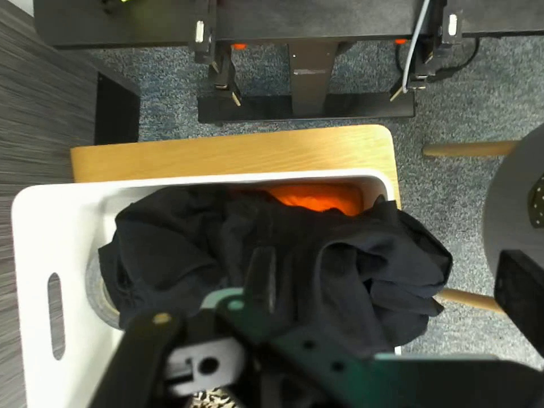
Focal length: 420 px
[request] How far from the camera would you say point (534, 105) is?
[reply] 46.3 in
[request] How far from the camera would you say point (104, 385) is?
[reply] 3.5 in
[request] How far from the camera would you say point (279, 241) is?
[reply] 16.7 in
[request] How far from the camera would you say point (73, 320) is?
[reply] 20.6 in
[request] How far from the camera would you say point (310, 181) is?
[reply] 18.1 in
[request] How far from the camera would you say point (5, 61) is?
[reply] 27.6 in
